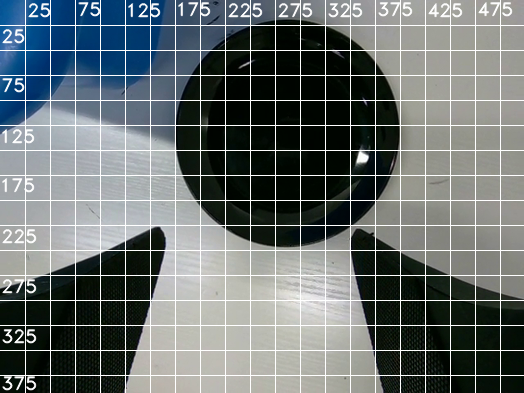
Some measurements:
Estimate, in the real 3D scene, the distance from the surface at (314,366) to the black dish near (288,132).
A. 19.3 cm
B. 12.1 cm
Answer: A
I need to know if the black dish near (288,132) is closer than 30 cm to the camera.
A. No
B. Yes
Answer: B
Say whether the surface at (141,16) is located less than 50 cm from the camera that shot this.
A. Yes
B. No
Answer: A
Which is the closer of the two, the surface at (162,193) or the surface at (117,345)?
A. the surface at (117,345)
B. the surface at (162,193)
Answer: A
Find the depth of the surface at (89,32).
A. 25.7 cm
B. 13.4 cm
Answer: B
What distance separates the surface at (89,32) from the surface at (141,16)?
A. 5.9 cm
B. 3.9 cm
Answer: A
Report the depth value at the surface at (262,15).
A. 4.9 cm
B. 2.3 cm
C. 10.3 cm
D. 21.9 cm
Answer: D
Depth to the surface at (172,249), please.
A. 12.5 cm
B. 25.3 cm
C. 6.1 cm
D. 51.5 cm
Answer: B
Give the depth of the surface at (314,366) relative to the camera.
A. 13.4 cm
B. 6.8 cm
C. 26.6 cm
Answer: C
